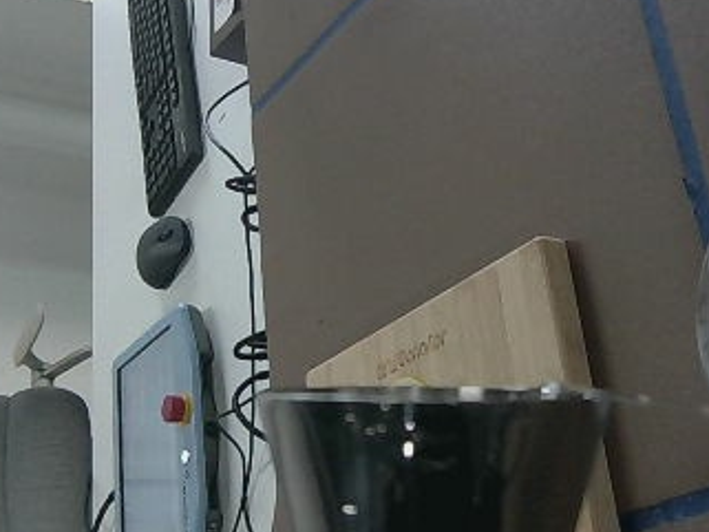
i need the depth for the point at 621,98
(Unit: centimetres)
49.9cm.
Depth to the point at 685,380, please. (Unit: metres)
Estimated at 0.444m.
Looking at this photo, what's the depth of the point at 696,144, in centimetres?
That's 45.5cm.
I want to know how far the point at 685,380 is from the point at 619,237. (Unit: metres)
Around 0.079m.
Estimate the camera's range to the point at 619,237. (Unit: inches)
Close to 19.2in.
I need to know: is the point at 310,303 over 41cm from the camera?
yes
